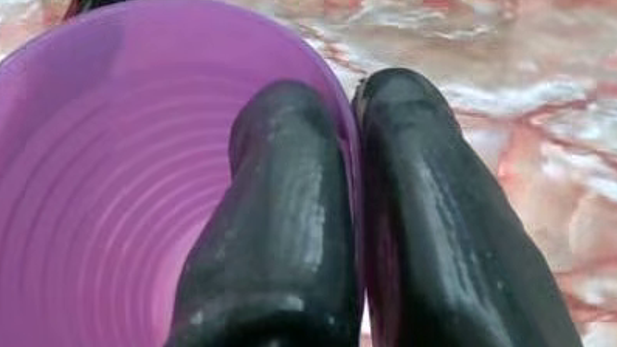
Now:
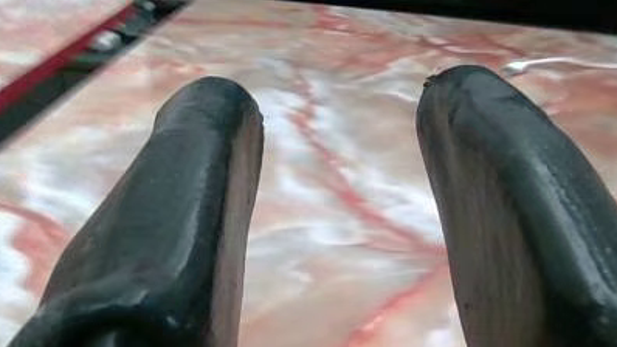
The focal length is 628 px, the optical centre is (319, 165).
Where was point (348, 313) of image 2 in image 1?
hidden
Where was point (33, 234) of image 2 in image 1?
hidden
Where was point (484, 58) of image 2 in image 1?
out of view
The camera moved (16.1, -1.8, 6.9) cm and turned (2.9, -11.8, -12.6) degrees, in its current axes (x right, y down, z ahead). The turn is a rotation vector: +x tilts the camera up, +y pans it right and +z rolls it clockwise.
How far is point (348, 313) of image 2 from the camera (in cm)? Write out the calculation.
In image 1: hidden, so can't triangulate
Estimated depth ~ 29.0 cm
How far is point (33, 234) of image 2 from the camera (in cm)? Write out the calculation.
In image 1: hidden, so can't triangulate
Estimated depth ~ 33.2 cm
